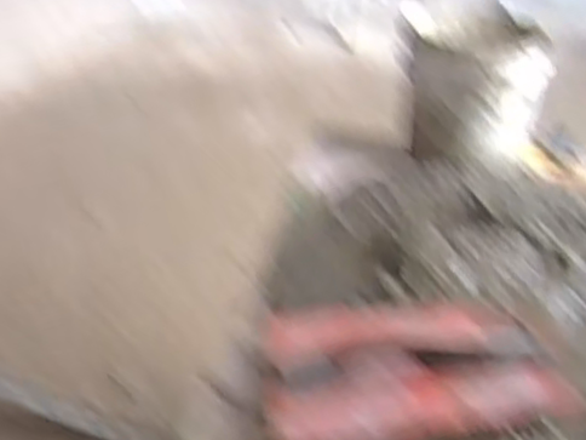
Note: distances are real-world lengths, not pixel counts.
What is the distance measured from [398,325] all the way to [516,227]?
0.757ft

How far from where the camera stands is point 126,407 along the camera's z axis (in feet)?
6.142

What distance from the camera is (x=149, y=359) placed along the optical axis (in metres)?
2.004

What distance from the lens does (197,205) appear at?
96.12 inches

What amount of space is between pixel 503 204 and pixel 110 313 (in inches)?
53.95

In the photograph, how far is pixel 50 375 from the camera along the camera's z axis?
79.63 inches

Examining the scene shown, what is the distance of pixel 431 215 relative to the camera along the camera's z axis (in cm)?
103.5

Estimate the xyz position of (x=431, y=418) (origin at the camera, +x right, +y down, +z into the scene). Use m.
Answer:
(0.136, 0.191, 0.829)

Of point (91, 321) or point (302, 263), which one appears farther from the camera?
point (91, 321)

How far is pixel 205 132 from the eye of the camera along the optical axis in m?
2.691

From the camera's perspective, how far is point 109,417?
1.860 m

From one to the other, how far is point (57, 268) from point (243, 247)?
0.501 meters

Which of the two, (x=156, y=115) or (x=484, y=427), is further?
(x=156, y=115)

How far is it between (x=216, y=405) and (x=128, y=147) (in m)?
1.914

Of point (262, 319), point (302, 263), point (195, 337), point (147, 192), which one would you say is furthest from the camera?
point (147, 192)

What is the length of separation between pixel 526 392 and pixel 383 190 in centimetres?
35.8

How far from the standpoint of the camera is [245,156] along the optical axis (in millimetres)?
2681

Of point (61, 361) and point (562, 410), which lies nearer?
point (562, 410)

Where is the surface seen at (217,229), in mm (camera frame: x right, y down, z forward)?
(-199, 22, 2370)

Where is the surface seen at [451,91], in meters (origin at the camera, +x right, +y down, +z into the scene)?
(0.214, -0.174, 1.118)

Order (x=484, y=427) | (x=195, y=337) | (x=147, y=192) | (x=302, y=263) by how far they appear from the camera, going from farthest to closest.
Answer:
(x=147, y=192), (x=195, y=337), (x=302, y=263), (x=484, y=427)

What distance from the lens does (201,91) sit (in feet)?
9.276

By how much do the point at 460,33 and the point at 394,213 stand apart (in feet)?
1.251
